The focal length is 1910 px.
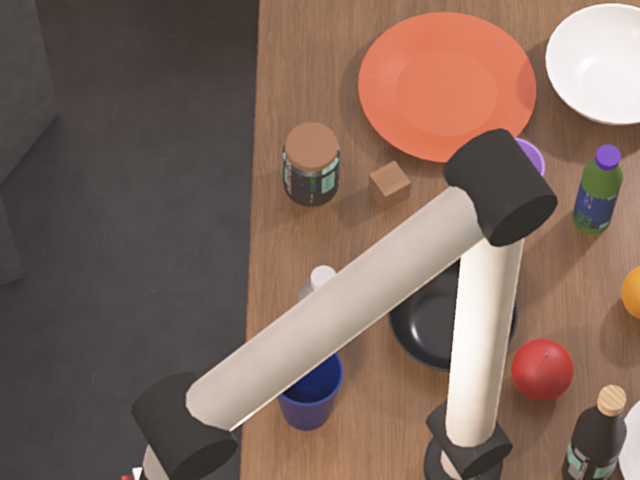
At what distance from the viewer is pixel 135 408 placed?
5.844ft

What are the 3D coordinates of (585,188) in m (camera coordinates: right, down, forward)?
(0.334, -0.065, 2.408)

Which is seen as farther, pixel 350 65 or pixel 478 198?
pixel 350 65

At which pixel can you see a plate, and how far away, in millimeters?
[445,83], 2594 millimeters

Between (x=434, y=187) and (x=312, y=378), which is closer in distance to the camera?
(x=312, y=378)

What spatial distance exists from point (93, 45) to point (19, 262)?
0.508 metres

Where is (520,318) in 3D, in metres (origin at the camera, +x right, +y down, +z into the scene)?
(0.255, 0.100, 2.433)

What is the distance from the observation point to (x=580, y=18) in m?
2.592

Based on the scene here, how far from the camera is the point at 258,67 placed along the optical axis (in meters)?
2.609

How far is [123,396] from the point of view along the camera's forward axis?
329.1 cm

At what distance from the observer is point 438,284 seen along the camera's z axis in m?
2.442

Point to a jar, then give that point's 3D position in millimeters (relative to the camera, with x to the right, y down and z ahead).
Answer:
[311,164], at (-11, -95, 2416)

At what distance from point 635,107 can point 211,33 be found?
1.260m

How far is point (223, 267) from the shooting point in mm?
3409

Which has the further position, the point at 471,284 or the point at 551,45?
the point at 551,45

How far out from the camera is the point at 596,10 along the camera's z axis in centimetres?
259.4

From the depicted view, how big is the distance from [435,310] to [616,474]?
0.307 m

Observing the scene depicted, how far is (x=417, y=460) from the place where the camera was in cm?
234.1

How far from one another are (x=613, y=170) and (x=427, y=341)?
31.6 centimetres
